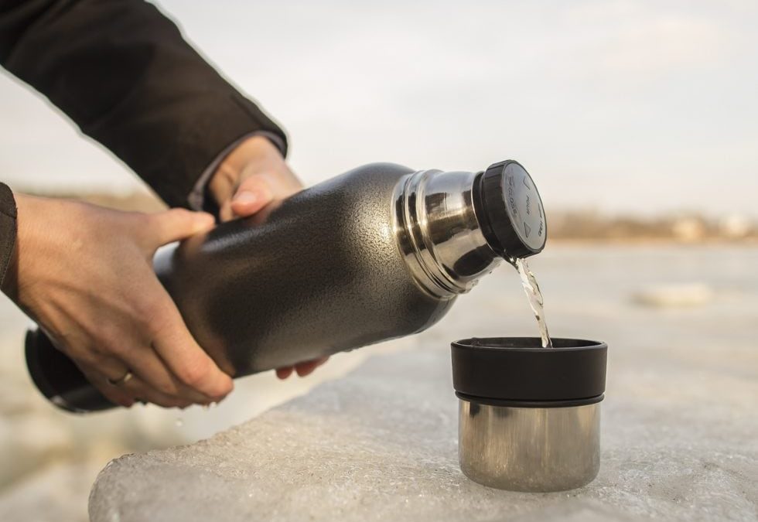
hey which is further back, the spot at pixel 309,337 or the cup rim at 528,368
spot at pixel 309,337
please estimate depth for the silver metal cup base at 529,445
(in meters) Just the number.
0.572
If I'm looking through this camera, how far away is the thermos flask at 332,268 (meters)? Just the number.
0.649
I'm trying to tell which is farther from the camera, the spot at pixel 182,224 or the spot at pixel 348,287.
spot at pixel 182,224
